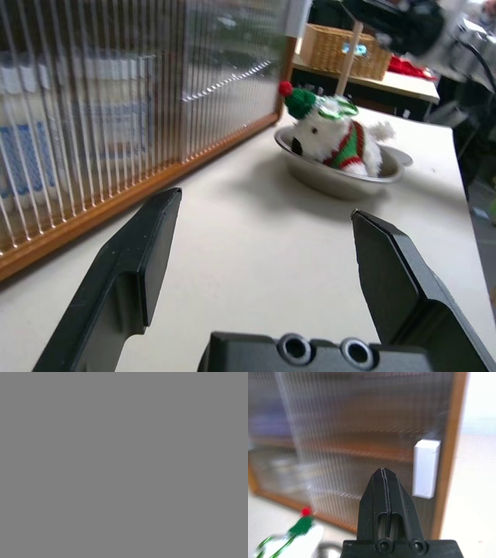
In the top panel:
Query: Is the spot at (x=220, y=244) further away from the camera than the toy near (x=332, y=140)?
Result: no
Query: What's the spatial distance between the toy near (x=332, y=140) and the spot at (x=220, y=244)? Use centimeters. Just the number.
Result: 16.4
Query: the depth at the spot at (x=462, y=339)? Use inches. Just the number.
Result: 2.5
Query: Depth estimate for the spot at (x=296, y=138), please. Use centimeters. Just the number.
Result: 33.7
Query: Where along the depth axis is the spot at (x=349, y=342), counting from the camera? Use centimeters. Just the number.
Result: 6.1
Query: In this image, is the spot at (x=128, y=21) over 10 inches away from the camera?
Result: no
